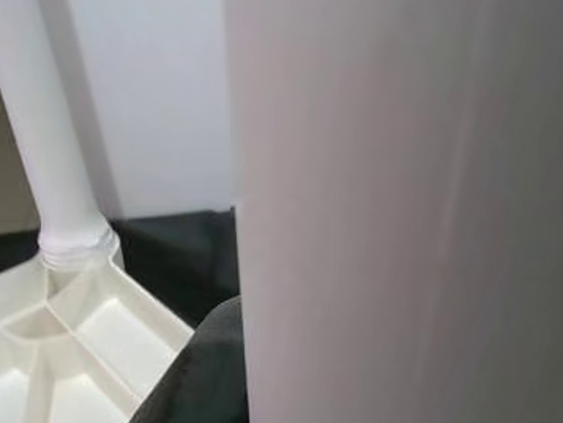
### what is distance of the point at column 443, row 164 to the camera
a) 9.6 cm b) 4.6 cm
b)

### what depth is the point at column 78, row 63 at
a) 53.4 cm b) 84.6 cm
a)

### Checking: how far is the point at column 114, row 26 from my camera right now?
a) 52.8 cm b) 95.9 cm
a)

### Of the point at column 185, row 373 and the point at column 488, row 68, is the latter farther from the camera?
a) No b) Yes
a)

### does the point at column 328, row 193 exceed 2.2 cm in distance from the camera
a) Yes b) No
a)

